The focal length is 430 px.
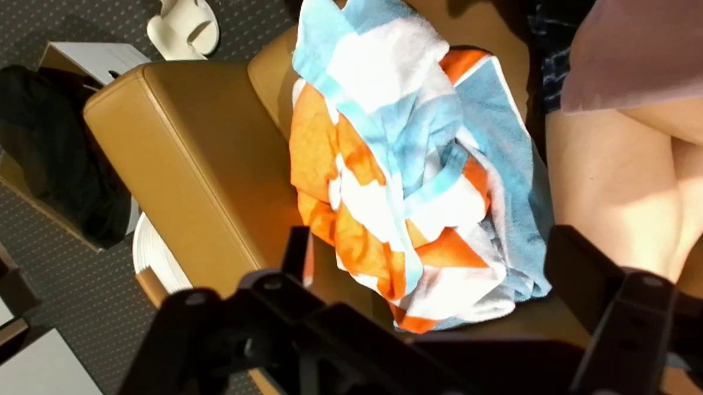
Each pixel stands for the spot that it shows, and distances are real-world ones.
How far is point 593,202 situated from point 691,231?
4.60 inches

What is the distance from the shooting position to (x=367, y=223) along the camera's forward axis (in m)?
0.567

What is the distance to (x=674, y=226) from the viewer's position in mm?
492

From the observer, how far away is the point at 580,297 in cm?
13.8

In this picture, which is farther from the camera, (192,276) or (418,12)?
(418,12)

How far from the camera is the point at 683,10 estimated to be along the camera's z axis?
225 millimetres

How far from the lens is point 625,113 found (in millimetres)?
488

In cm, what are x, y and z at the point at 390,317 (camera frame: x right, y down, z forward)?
(6.9, 21.2, 76.0)

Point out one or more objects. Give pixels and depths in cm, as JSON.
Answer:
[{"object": "crumpled towel", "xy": [390, 135], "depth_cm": 55.5}, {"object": "armrest", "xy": [164, 172], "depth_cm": 49.5}]

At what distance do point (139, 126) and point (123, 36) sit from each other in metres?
0.856

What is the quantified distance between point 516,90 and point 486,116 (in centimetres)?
6.1

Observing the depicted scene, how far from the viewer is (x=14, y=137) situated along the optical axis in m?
1.007

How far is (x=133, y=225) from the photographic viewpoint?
3.497ft

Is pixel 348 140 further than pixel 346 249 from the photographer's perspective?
No

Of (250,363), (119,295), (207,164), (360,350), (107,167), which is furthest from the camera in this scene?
(119,295)

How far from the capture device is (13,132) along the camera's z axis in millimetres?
997

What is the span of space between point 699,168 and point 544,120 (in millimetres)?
182

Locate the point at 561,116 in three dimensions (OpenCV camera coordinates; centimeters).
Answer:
(26.1, -10.1, 54.1)
